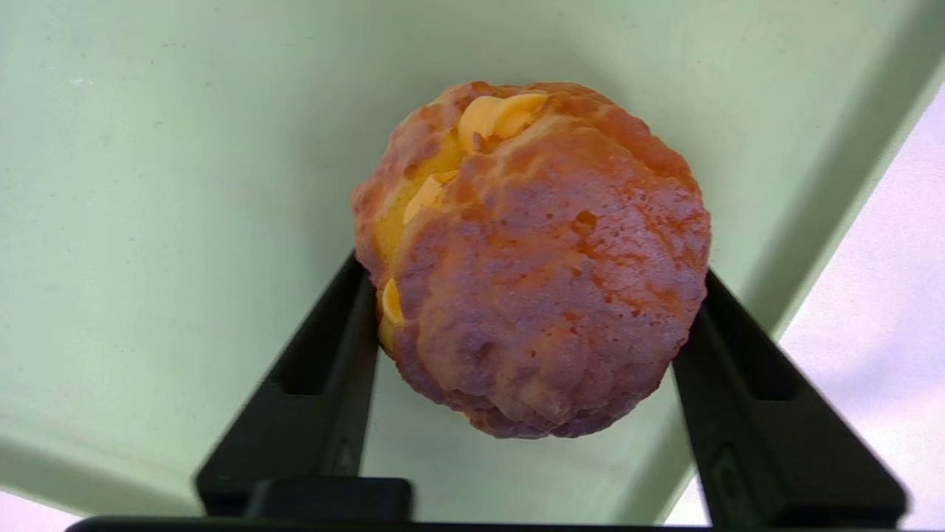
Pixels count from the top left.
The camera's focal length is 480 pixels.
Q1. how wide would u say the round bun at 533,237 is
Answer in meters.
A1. About 0.065 meters.

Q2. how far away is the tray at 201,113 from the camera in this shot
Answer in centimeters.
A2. About 12.9 centimeters.

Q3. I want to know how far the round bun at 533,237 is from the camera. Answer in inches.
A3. About 2.9 inches.

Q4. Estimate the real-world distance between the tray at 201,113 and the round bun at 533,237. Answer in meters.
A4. About 0.107 meters.

